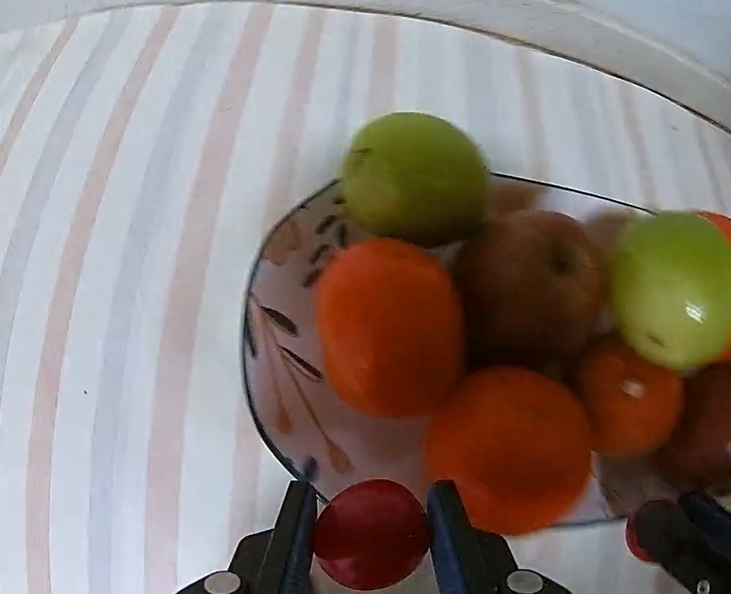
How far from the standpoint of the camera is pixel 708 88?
0.287m

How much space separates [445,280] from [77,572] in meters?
0.202

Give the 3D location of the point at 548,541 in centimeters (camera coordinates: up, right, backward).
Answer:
(-11.4, 8.8, -19.0)

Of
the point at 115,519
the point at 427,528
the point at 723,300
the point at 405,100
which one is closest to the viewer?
the point at 427,528

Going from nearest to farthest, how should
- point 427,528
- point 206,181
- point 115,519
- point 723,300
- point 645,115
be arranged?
point 427,528 → point 723,300 → point 115,519 → point 206,181 → point 645,115

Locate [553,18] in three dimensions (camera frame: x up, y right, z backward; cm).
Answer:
(20.0, 12.8, -27.0)

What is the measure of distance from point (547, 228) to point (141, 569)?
216 mm

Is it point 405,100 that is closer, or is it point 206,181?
point 206,181

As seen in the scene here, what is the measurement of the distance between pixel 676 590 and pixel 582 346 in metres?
0.176

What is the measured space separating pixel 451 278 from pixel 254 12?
0.786 ft

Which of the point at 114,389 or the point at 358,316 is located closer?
the point at 358,316

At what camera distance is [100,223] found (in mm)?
210

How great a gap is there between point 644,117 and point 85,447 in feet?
1.347

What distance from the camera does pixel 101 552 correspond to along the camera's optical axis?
16.2cm

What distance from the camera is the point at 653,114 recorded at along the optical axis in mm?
297

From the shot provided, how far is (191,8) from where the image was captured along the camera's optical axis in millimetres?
266

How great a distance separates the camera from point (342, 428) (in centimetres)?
18.3

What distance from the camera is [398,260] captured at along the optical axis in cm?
15.2

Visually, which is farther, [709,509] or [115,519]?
[115,519]

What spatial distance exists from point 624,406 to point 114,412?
213 millimetres

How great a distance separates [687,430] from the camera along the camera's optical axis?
6.48 inches

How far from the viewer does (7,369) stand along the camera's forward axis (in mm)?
180

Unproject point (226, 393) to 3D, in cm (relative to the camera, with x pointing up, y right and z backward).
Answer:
(-4.0, -6.0, -19.3)
